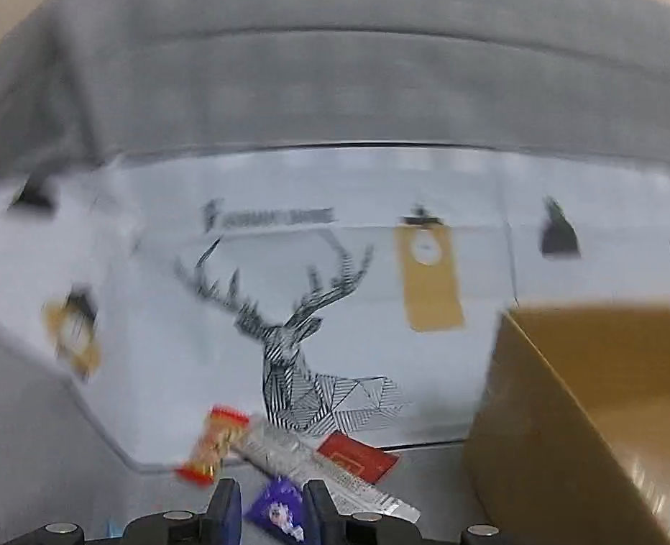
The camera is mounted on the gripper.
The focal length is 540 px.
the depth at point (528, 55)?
57.4 cm
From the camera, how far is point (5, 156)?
49.0 cm
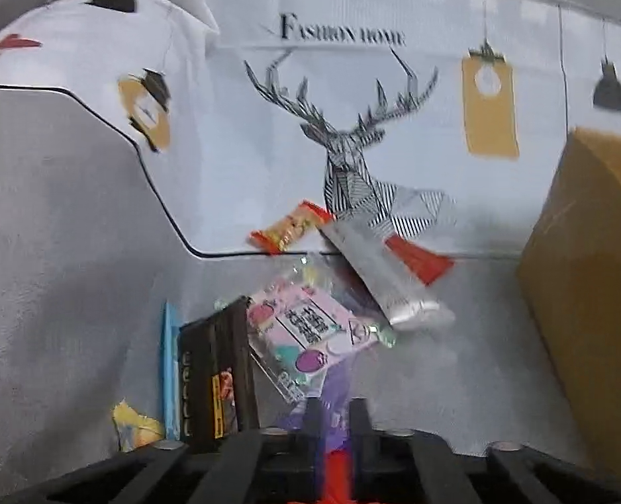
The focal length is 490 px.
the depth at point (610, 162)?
31.7 cm
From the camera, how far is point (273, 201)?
42.1 cm
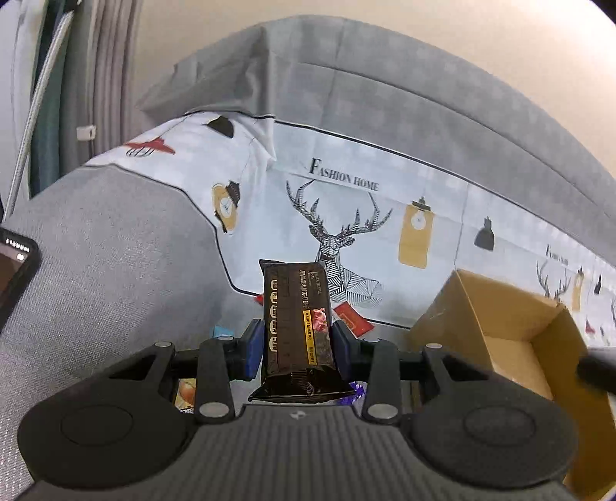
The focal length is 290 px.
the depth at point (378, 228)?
49.6 cm
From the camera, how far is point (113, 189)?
21.7 cm
